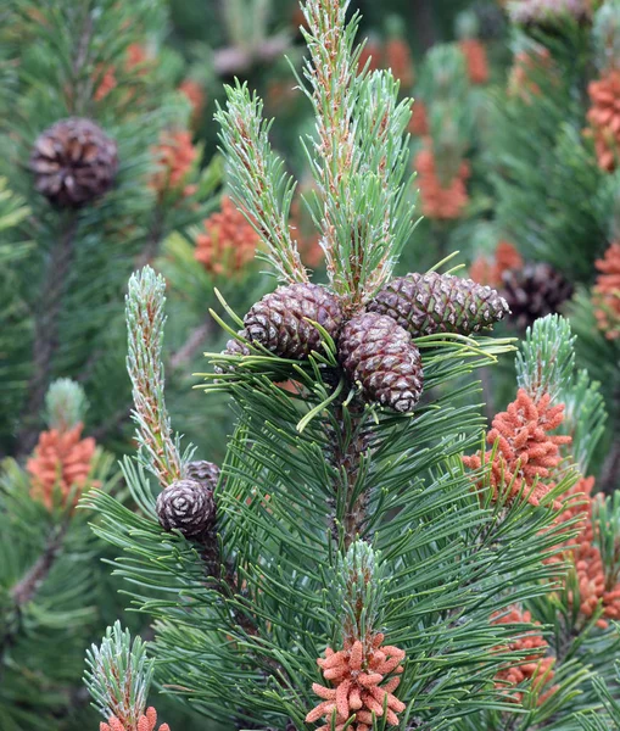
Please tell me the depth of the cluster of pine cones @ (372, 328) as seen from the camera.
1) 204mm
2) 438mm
2)
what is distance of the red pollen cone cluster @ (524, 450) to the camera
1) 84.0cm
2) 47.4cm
2)
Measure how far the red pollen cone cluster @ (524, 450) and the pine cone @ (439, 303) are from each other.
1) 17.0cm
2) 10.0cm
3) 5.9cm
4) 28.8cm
3)
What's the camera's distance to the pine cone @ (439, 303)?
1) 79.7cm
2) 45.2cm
2)
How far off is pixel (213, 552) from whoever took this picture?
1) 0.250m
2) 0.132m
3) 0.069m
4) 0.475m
4)
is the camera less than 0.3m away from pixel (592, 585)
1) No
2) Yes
1)
